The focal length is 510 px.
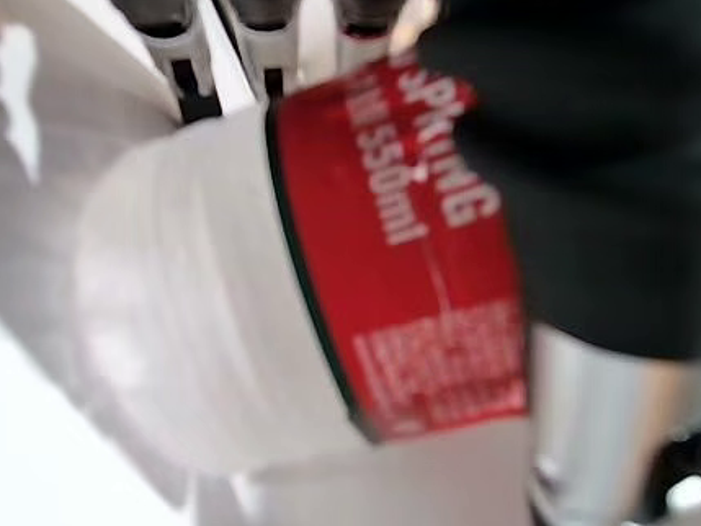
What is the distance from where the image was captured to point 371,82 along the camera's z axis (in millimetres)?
102

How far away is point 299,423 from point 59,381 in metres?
0.05

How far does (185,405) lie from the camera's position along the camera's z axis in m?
0.11

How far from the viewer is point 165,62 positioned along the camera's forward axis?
14.3 cm

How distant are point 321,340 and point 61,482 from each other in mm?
62

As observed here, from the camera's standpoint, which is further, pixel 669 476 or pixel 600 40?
pixel 669 476

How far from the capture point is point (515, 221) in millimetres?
66

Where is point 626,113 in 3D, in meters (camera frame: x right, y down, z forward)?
(0.027, -0.014, 0.053)

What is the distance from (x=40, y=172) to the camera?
0.398ft

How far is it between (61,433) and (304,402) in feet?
0.17

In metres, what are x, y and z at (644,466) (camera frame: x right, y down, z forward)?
(0.042, 0.029, 0.074)

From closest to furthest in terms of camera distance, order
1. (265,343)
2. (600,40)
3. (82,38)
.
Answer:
(600,40)
(265,343)
(82,38)

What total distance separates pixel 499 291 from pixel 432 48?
0.05m

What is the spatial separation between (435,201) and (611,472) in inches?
2.03

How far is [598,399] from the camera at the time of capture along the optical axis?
0.232 feet

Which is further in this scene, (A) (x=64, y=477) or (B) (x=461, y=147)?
(A) (x=64, y=477)

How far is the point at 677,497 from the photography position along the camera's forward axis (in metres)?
0.07

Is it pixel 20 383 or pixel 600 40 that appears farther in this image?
pixel 20 383

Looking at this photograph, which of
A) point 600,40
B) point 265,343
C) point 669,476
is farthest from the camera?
point 265,343

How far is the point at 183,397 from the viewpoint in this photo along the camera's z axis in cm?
11.0

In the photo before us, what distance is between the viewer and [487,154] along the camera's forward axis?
0.211 feet

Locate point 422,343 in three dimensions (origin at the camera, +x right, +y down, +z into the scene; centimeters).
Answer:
(1.4, 1.6, 9.9)

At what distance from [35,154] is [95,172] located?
2.0 centimetres
